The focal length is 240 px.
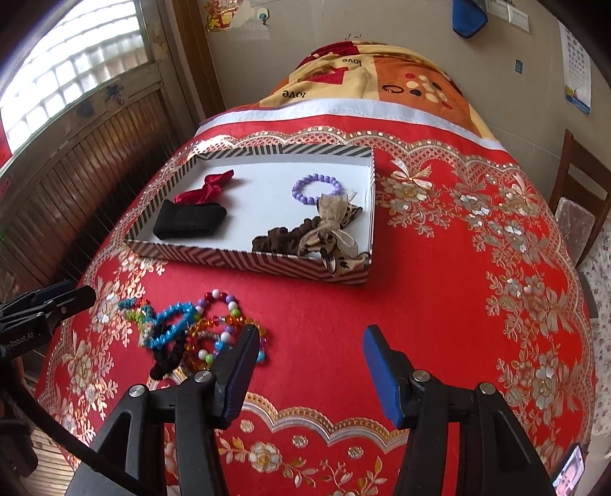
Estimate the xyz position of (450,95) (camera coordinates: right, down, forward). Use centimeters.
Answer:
(34.9, -43.0, 37.5)

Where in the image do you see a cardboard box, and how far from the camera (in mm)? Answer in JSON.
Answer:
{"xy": [244, 260], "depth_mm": 225}

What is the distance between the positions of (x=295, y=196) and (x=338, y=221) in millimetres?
97

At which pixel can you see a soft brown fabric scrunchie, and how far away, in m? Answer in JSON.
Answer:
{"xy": [283, 239], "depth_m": 0.231}

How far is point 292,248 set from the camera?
0.754 ft

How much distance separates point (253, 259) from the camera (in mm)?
219

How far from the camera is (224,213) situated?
0.958 feet

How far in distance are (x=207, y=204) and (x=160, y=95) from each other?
0.55 m

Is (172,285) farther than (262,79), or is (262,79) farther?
(262,79)

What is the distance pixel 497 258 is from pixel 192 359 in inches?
13.81

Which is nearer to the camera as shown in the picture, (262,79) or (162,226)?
(162,226)

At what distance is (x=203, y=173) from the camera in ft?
1.27

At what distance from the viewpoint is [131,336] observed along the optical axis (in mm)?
212

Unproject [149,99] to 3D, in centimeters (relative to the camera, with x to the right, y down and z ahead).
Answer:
(-44.8, -48.4, 41.6)

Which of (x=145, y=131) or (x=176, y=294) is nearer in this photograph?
(x=176, y=294)

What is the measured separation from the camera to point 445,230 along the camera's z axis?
9.95 inches

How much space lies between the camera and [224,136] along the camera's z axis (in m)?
0.41

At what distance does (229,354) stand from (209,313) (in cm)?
14.9

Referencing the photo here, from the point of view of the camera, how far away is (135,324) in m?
0.22
